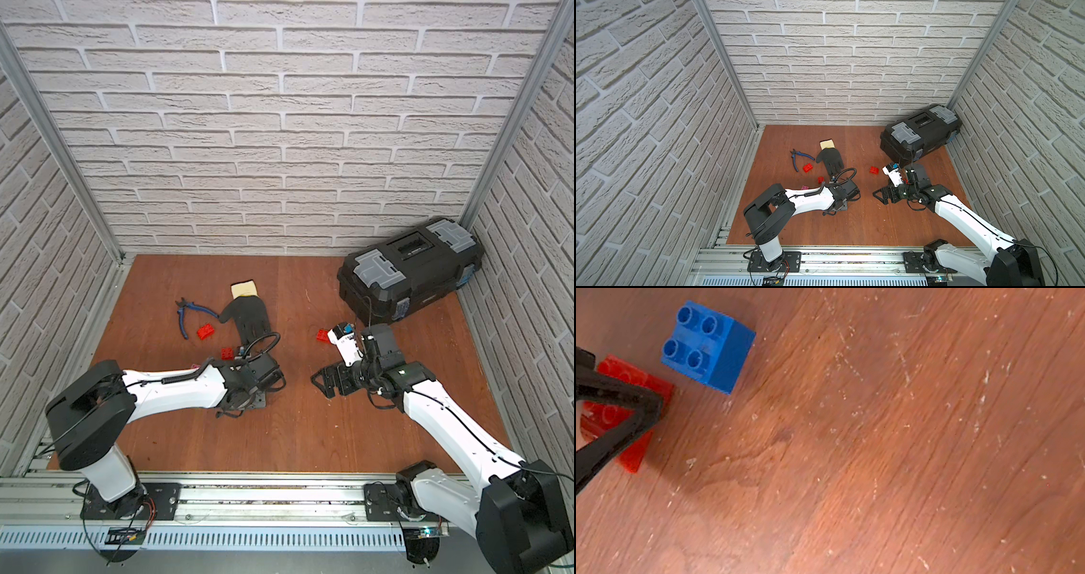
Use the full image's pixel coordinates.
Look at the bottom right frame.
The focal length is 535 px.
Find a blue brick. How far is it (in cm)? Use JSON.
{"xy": [708, 345], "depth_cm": 24.8}
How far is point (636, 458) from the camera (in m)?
0.273
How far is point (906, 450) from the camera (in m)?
0.220
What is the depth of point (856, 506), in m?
0.224
